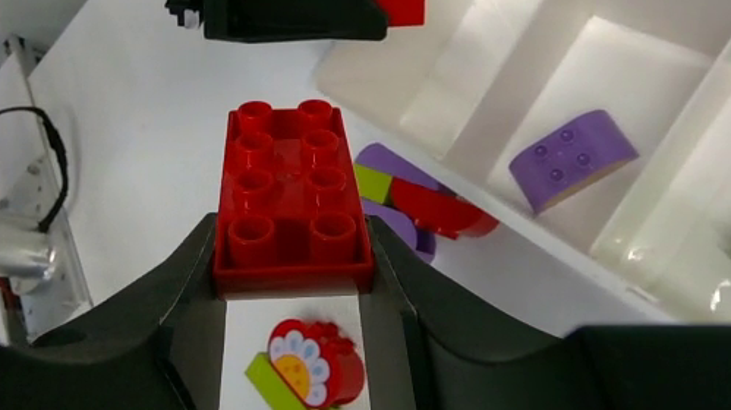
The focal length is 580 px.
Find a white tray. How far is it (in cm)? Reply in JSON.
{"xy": [563, 16], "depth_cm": 32.3}
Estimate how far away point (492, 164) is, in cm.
35.5
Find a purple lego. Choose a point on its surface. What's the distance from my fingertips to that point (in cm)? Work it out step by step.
Where the fingertips would meet: at (294, 228), depth ~ 14.9 cm
Purple lego: at (589, 148), depth ~ 30.9 cm
Forward = object depth - fingertip depth = 30.9 - 14.9 = 16.0 cm
Right of the fingertips ~ 15.6 cm
Down from the fingertips ~ -1.9 cm
Distance = sqrt(forward**2 + right**2 + down**2) = sqrt(16.0**2 + 15.6**2 + (-1.9)**2) = 22.4 cm
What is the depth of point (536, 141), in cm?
32.5
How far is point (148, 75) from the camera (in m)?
0.596
